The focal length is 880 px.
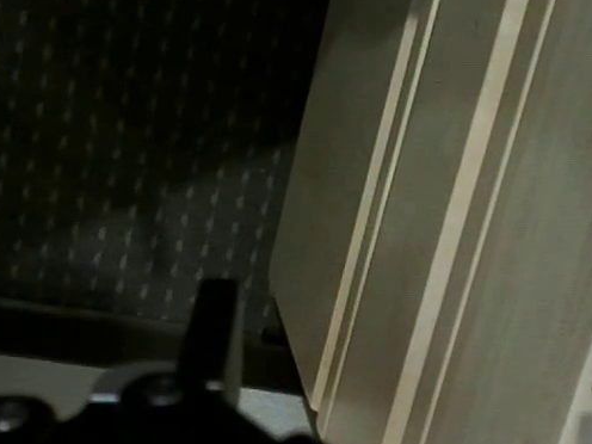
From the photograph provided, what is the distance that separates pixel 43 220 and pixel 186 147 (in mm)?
163

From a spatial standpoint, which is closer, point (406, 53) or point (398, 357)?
point (398, 357)

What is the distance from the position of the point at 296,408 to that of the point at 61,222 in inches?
11.97

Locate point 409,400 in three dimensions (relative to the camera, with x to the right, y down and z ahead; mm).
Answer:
(56, 87, 427)

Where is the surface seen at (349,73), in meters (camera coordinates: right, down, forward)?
(0.041, -0.113, 0.665)

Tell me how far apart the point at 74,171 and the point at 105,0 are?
172 mm

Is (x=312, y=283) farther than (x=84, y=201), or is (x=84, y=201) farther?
(x=84, y=201)

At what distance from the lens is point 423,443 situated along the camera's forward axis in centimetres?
40.2

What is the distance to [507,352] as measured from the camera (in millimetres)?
331

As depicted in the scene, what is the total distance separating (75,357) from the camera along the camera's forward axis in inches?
33.56

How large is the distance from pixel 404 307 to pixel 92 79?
20.26 inches

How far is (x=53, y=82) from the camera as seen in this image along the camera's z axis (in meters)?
0.860

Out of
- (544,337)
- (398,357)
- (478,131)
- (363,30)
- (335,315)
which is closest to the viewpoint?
(544,337)

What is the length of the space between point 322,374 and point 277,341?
366mm

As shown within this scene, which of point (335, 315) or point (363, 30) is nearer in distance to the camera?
point (335, 315)

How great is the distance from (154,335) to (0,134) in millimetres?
257

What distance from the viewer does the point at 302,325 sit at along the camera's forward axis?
685mm

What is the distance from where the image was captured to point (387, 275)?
1.618 ft

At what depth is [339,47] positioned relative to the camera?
709 millimetres

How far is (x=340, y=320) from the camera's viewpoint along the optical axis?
579 mm

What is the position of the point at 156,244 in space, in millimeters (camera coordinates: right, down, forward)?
(-145, 23, 923)

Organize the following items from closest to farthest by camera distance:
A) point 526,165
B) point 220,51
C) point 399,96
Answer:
point 526,165, point 399,96, point 220,51

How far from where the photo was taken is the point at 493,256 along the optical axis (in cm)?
35.7
